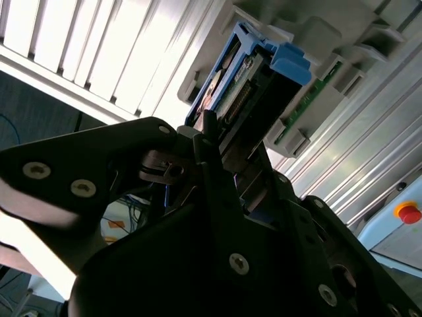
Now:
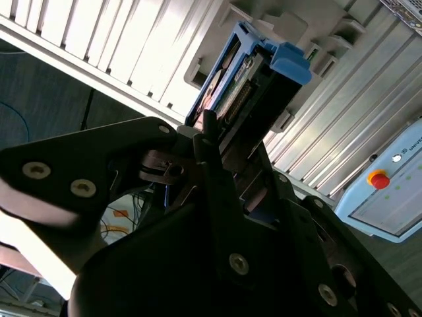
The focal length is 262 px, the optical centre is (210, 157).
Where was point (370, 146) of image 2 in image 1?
[396, 172]
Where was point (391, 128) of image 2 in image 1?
out of view
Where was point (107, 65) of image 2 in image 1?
[85, 78]
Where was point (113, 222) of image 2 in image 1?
[108, 234]
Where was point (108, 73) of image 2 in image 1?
[87, 89]
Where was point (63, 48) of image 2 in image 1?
[32, 59]
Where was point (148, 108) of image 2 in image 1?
hidden
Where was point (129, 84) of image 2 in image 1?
[113, 101]
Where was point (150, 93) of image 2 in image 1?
[138, 111]
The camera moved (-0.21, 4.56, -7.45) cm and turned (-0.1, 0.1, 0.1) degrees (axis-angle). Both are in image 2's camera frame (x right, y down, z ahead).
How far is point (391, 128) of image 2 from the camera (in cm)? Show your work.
Match in image 1: out of view, so can't triangulate
Depth ≈ 49.0 cm
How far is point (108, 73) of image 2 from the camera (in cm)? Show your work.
Match in image 1: (87, 89)
Lens distortion: small
Without the rotation = (87, 89) rotated by (0.1, -0.1, -0.1) degrees = (86, 89)
Parallax in x = 86 − 108 = -22 px
Pixels from centre = 86 − 210 = -124 px
Depth = (focal length × move right − pixels from centre × move ahead) ÷ parallax = (262 × (-0.21) − (-124) × (-7.45)) ÷ (-22) = (-55.02 − 923.8) ÷ (-22) = -978.82 ÷ (-22) = 44.5 cm
